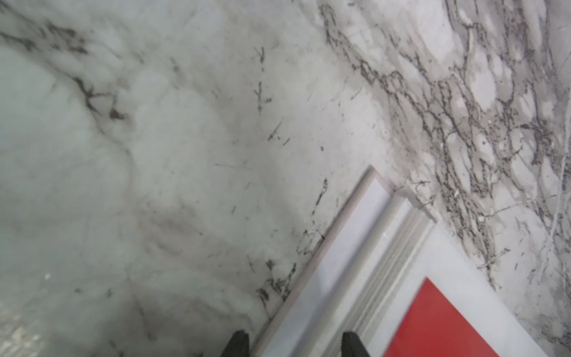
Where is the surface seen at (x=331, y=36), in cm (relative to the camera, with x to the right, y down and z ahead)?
(1.8, -5.2, 11.1)

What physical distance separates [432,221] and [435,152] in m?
0.03

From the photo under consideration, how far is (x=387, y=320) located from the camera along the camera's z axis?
0.11 m

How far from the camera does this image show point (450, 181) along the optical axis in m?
0.14

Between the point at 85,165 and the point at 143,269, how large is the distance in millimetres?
31

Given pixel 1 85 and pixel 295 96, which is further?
pixel 295 96

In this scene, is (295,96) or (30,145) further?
(295,96)

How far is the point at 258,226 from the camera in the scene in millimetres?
98

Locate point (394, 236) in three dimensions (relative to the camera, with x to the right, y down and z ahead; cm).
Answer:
(4.6, 2.3, 11.8)

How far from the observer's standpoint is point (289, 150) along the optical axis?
10.3cm

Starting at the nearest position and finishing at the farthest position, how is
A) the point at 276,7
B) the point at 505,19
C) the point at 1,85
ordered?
the point at 1,85
the point at 276,7
the point at 505,19

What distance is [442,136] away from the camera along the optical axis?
137 millimetres

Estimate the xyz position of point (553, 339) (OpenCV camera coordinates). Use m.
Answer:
(0.177, 0.099, 0.180)

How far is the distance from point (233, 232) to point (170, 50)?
0.06 m

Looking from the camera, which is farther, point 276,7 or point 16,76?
point 276,7

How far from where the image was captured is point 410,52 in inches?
5.05

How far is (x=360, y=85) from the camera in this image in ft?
0.38

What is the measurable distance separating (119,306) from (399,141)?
118 millimetres

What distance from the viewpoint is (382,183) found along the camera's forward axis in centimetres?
12.1

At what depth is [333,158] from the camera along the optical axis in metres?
0.11

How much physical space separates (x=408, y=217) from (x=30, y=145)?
0.424 ft

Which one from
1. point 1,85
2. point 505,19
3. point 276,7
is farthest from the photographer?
point 505,19

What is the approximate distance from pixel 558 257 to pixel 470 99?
0.13m
